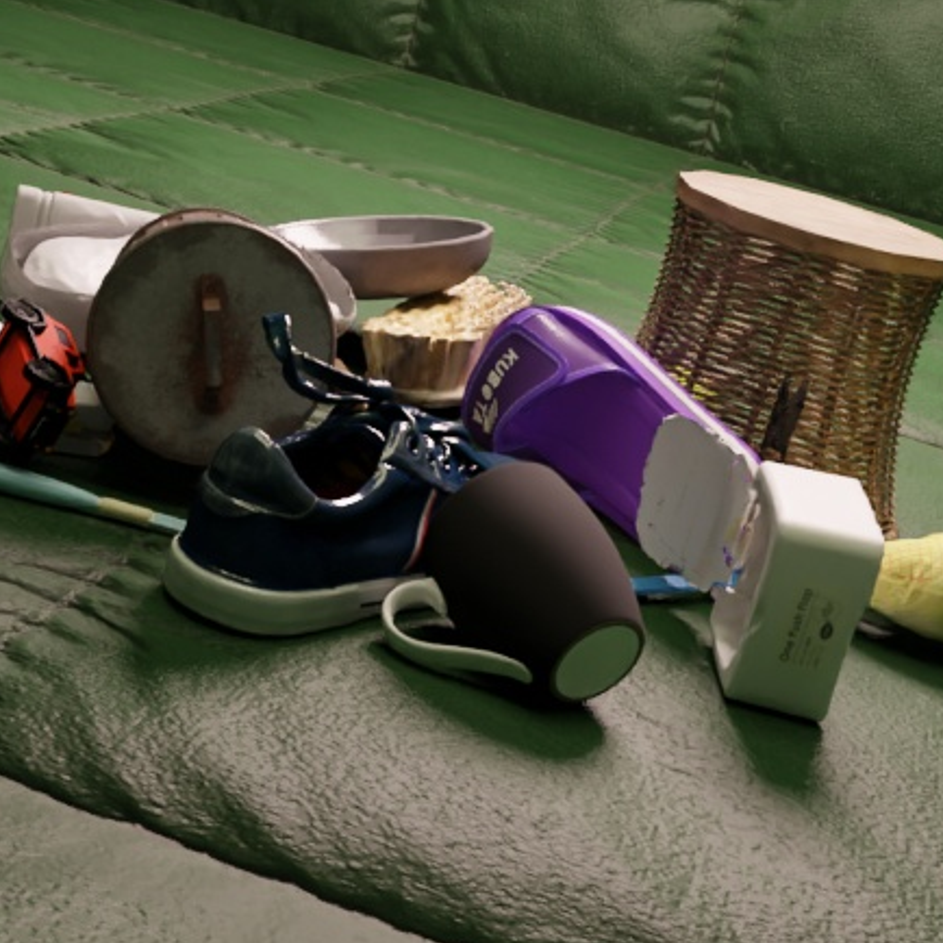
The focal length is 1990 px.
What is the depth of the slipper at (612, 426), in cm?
121.3
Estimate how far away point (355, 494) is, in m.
0.96
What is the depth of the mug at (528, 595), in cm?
94.8
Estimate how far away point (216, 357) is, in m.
1.06
